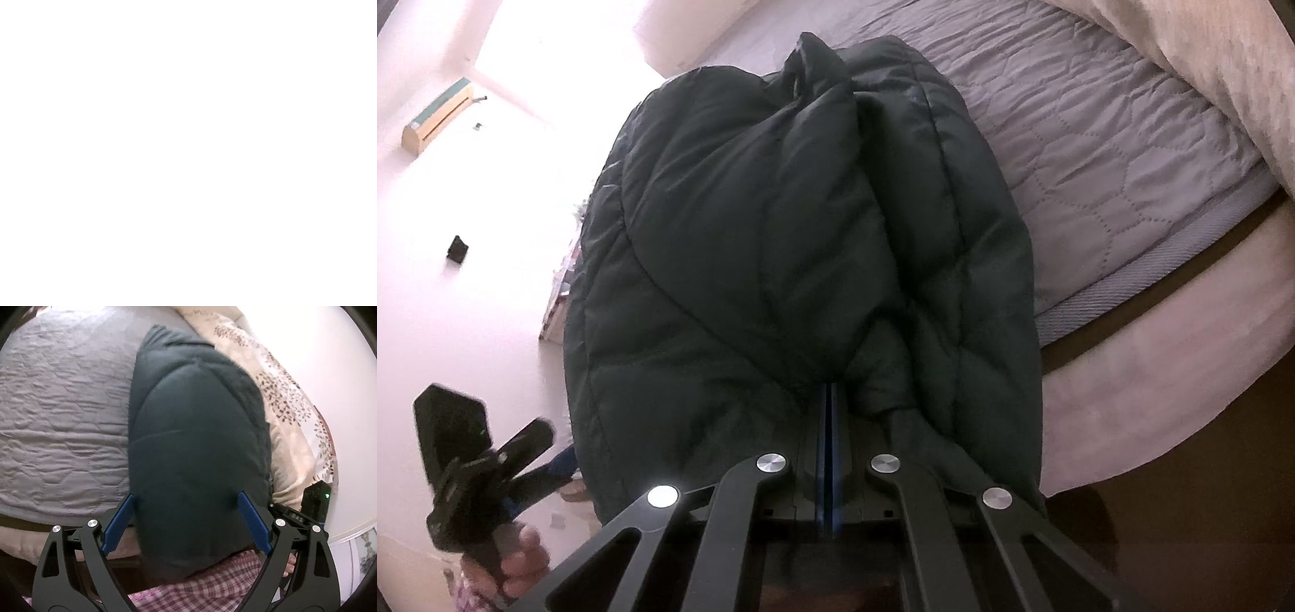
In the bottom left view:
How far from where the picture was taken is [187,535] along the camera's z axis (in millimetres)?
104

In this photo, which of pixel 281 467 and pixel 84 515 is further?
pixel 281 467

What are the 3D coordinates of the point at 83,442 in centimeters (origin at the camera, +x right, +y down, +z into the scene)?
(-11.0, -1.5, 12.4)

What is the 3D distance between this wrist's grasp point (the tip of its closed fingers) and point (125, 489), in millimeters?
65

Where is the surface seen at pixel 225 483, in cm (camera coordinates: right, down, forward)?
(3.3, 2.2, 11.6)

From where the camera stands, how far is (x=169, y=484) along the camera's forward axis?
0.351ft

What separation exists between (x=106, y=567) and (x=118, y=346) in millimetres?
347

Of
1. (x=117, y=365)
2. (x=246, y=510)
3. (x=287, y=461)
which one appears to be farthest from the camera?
(x=287, y=461)

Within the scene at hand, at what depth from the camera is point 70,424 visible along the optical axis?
4.61 inches

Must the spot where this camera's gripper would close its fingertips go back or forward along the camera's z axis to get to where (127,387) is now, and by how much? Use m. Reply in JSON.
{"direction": "forward", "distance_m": 0.058}

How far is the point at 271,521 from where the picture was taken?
7.1 cm

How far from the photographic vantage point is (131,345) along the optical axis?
233mm

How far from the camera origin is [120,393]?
17.7 centimetres

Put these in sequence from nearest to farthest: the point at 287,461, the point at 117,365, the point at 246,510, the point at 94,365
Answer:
the point at 246,510, the point at 94,365, the point at 117,365, the point at 287,461

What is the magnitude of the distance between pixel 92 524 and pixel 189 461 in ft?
0.264

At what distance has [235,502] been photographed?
0.120 meters

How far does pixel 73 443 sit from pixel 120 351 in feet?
0.728

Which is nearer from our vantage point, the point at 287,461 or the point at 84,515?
the point at 84,515

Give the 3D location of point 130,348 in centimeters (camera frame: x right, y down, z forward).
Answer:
(-12.3, -23.9, 23.1)

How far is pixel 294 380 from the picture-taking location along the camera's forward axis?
69.3 cm

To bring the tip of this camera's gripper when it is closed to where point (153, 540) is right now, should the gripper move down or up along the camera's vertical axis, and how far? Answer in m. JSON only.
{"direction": "down", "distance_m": 0.038}

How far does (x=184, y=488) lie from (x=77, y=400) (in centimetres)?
16.2

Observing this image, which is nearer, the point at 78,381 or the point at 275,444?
the point at 78,381

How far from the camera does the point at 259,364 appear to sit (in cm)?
65.5

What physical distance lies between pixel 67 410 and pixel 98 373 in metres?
0.087

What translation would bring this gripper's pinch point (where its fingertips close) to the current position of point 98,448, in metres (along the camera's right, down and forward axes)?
(-0.094, -0.043, 0.003)

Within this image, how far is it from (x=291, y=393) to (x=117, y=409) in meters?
0.877
